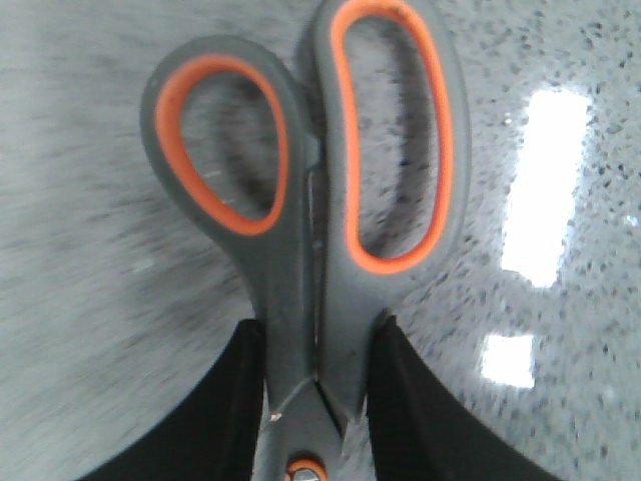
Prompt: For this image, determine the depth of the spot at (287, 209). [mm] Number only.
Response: 108

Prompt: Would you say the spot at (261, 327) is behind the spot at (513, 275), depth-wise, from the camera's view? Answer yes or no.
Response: No.

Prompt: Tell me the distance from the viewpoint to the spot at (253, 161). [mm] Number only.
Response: 135

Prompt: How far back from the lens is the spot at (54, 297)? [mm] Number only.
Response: 155

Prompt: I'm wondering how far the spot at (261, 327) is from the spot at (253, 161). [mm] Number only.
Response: 48

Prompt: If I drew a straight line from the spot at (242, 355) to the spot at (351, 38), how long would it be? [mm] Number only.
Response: 86

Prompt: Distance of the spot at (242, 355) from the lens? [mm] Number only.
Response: 95

